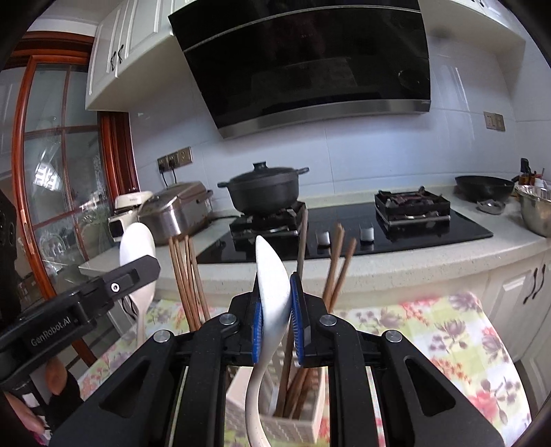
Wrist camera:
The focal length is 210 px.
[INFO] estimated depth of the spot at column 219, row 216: 102.6 cm
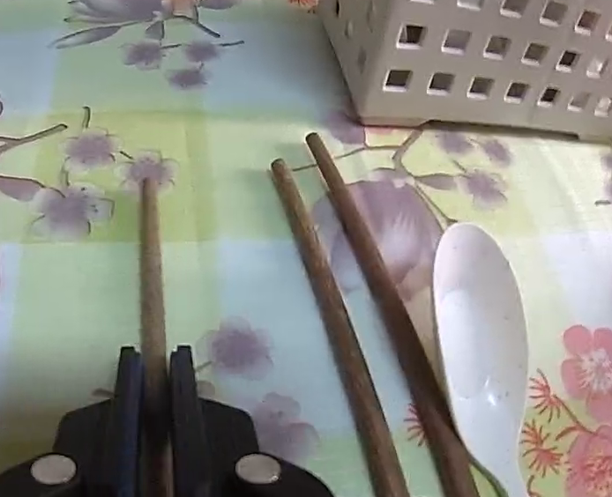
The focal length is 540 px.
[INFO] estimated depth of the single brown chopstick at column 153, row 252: 15.0 cm
